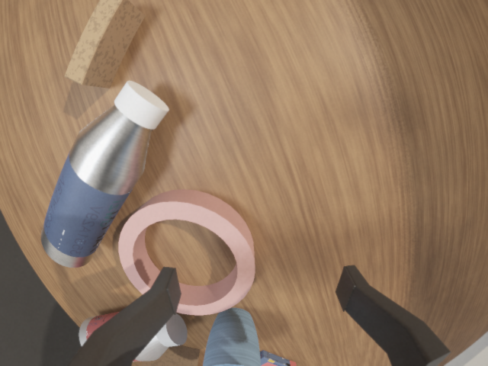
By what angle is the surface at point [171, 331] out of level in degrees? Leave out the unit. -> 89
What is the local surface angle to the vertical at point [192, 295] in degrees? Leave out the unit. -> 0
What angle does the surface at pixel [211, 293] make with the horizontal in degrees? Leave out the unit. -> 90
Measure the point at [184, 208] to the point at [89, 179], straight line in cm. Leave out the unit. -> 5.9
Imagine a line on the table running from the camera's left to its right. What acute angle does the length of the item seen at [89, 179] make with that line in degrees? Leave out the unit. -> 49
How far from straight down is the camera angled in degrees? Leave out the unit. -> 17
